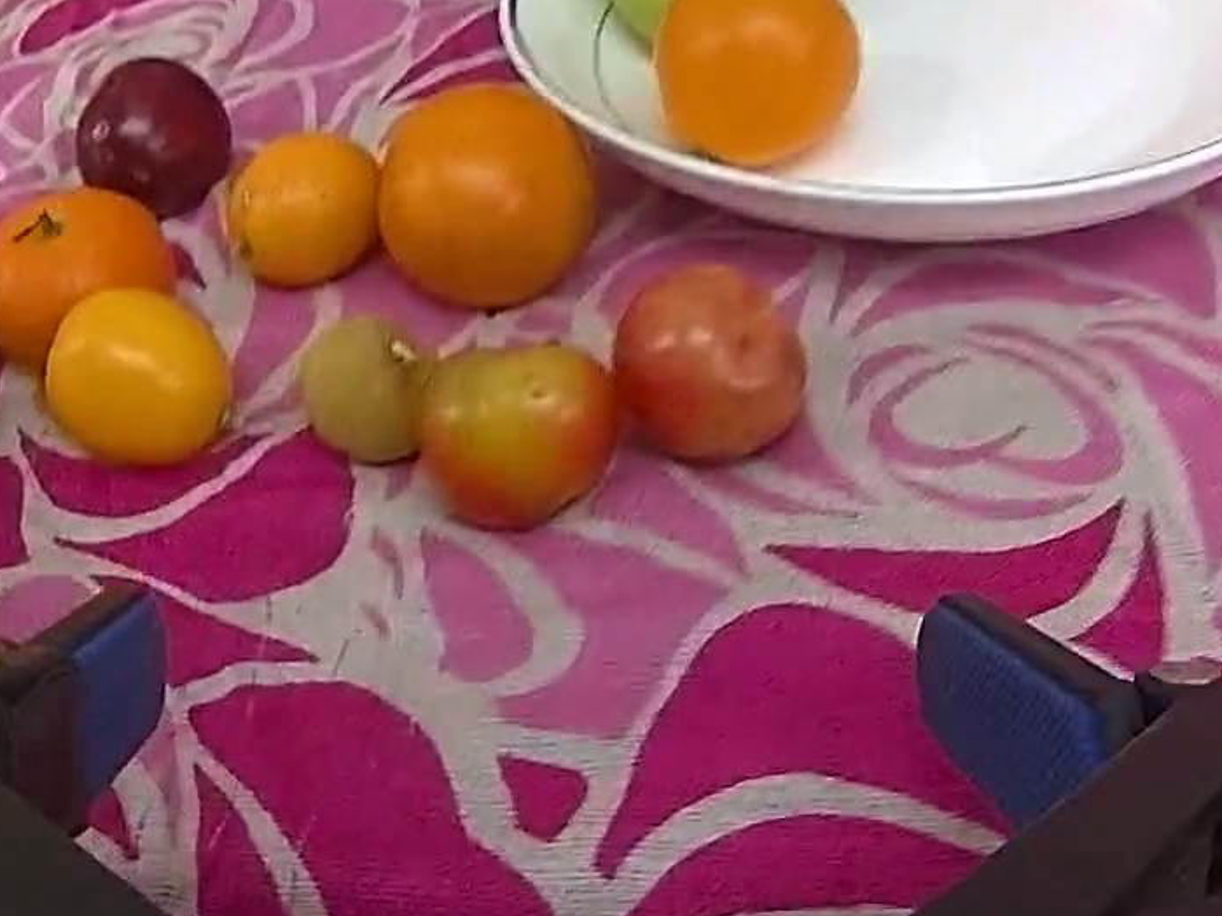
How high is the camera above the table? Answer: 15.3 cm
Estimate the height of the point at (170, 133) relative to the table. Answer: 1.6 cm
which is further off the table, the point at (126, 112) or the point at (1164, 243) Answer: the point at (126, 112)
